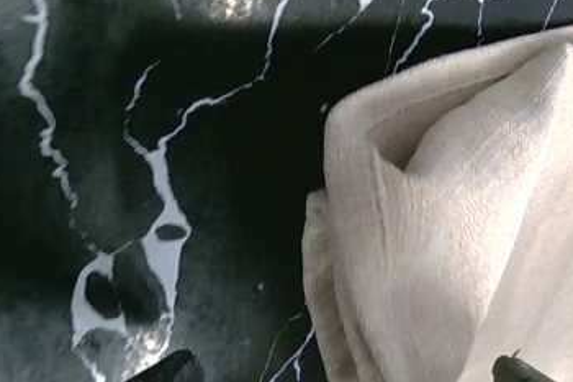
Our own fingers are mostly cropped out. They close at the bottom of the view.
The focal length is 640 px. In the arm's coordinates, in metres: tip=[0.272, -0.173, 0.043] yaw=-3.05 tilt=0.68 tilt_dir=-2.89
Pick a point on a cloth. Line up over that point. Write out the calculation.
Cloth: at (518, 181)
Where the gripper would land: (271, 286)
Gap right in the picture ≈ 0.064 m
Gap up in the picture ≈ 0.020 m
Picture right, in the arm's axes = (cos(yaw), sin(yaw)) = (cos(-3.05), sin(-3.05)) = (-0.996, -0.091)
Picture up, in the arm's axes = (-sin(yaw), cos(yaw)) = (0.091, -0.996)
Move = gap right × picture right + gap up × picture up = 0.064 × (-0.996, -0.091) + 0.020 × (0.091, -0.996) = (-0.062, -0.026) m
Target = tip + move = (0.272, -0.173) + (-0.062, -0.026) = (0.210, -0.199) m
Length of the move = √((-0.062)² + (-0.026)²) = 0.067 m
Lined up before the move (within 0.02 m)? 0.067 ≥ 0.02, so no
